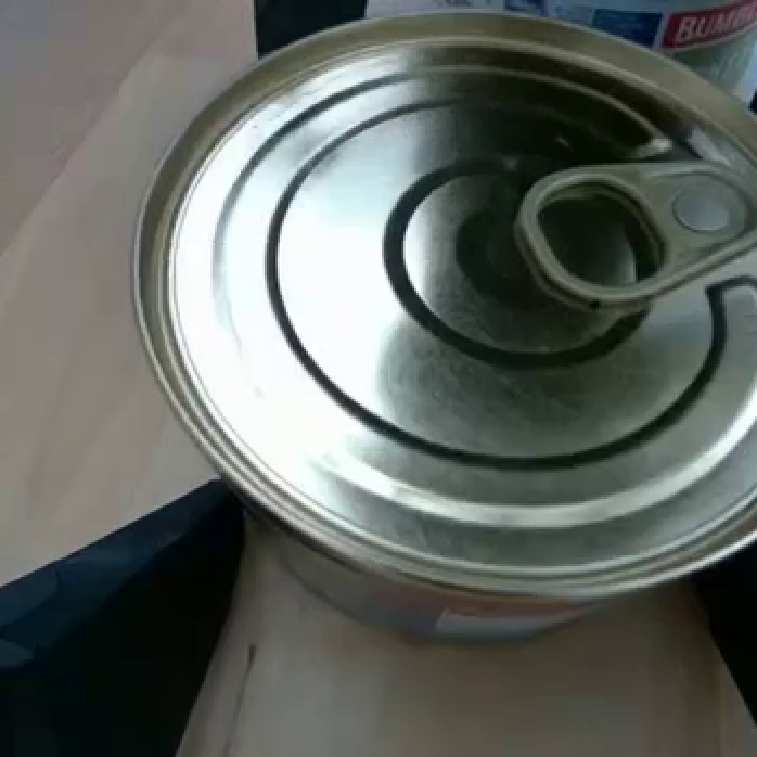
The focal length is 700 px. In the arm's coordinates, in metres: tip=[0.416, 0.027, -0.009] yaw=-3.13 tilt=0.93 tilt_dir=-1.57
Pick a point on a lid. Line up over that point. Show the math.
Lid: at (506, 315)
Going straight down, the gripper lands at: (468, 519)
Error right in the picture ≈ 0.001 m
Error up in the picture ≈ 0.009 m
Picture right, in the arm's axes = (cos(yaw), sin(yaw)) = (cos(-3.13), sin(-3.13)) = (-1.000, -0.012)
Picture up, in the arm's axes = (-sin(yaw), cos(yaw)) = (0.012, -1.000)
Move = error right * picture right + error up * picture up = 0.001 * (-1.000, -0.012) + 0.009 * (0.012, -1.000) = (-0.001, -0.009) m
Goal = tip + move = (0.416, 0.027) + (-0.001, -0.009) = (0.415, 0.018) m
Distance to move = sqrt((-0.001)^2 + (-0.009)^2) = 0.009 m
Lined up already (within 0.02 m)? 0.009 < 0.02, so yes
